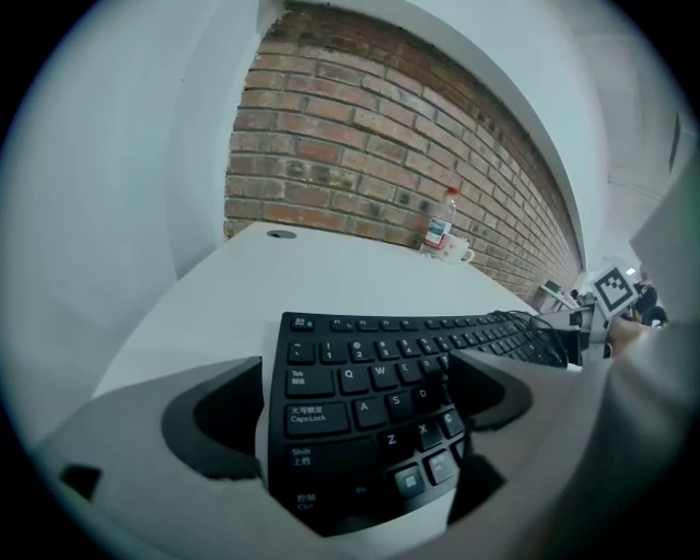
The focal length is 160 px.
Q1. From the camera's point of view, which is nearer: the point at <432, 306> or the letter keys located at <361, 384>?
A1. the letter keys located at <361, 384>

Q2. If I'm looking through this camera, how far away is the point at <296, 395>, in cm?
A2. 7.2 cm

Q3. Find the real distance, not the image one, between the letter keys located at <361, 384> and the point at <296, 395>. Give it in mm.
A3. 36 mm

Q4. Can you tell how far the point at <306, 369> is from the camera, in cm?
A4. 8.5 cm

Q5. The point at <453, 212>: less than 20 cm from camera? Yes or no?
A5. no

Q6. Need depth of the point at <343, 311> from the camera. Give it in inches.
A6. 7.1 in

